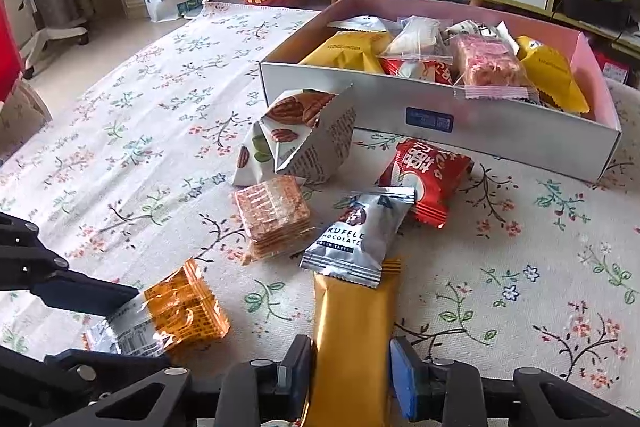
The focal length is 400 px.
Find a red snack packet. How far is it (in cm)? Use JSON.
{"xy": [423, 166], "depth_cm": 19.8}
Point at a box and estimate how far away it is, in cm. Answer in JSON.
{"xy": [535, 135], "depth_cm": 22.5}
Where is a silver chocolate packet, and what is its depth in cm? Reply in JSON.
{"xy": [349, 251], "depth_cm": 18.3}
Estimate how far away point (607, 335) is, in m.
0.170
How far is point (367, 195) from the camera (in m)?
0.201
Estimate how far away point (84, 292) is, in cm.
15.1
